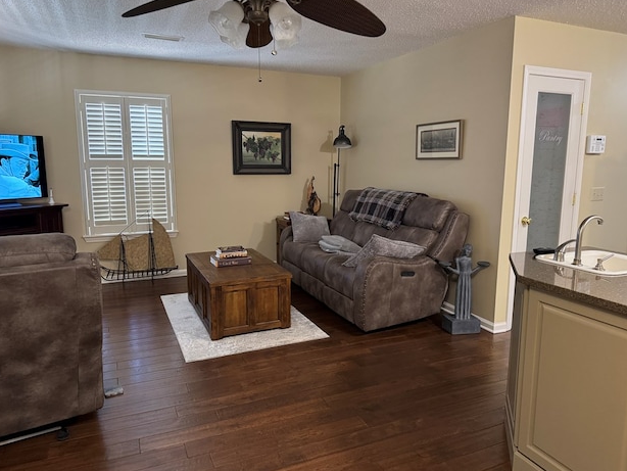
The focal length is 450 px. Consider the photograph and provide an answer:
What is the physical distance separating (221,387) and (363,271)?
1.37 meters

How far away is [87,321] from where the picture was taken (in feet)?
7.18

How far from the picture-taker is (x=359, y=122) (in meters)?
5.59

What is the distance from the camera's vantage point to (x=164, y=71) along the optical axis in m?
5.12

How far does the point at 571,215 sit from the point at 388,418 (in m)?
2.58

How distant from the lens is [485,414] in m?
2.47

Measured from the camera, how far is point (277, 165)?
19.0 feet

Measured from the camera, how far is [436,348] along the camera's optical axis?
11.0 feet

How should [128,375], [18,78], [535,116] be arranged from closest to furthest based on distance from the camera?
[128,375] < [535,116] < [18,78]

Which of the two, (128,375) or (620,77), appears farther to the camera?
(620,77)

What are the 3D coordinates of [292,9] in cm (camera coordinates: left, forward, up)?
(10, 216, 110)

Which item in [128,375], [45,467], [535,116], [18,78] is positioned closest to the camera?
[45,467]

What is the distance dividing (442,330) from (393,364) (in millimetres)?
822

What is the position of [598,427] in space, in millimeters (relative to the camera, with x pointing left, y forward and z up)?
(-1046, 1624, -703)

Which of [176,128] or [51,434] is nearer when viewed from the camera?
[51,434]

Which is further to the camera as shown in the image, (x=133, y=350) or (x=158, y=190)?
(x=158, y=190)

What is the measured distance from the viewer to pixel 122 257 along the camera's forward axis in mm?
5119

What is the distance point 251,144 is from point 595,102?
3687 millimetres

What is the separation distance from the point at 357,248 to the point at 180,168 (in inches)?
94.6

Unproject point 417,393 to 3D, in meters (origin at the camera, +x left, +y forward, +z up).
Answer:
(-0.63, 2.69, -0.96)

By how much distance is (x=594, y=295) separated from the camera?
62.1 inches

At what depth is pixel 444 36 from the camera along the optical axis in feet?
12.8

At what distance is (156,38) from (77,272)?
110 inches
